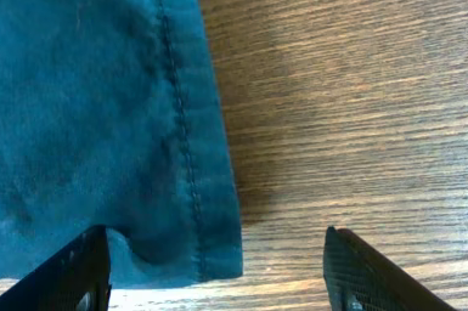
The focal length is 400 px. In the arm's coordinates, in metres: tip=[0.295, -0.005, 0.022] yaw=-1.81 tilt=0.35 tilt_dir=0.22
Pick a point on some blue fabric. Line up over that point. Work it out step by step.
Blue fabric: at (30, 116)
Where the gripper would land: (230, 231)
Error right in the picture: about -0.055 m
Error up in the picture: about 0.029 m
Picture right, in the arm's axes = (cos(yaw), sin(yaw)) = (cos(-1.81), sin(-1.81)) = (-0.237, -0.972)
Picture up, in the arm's axes = (-sin(yaw), cos(yaw)) = (0.972, -0.237)
Move = error right * picture right + error up * picture up = -0.055 * (-0.237, -0.972) + 0.029 * (0.972, -0.237) = (0.041, 0.047) m
Target = tip + move = (0.295, -0.005) + (0.041, 0.047) = (0.336, 0.042) m
Length of the move = sqrt(0.041^2 + 0.047^2) = 0.062 m
Lined up before moving (within 0.02 m)? 0.062 >= 0.02, so no
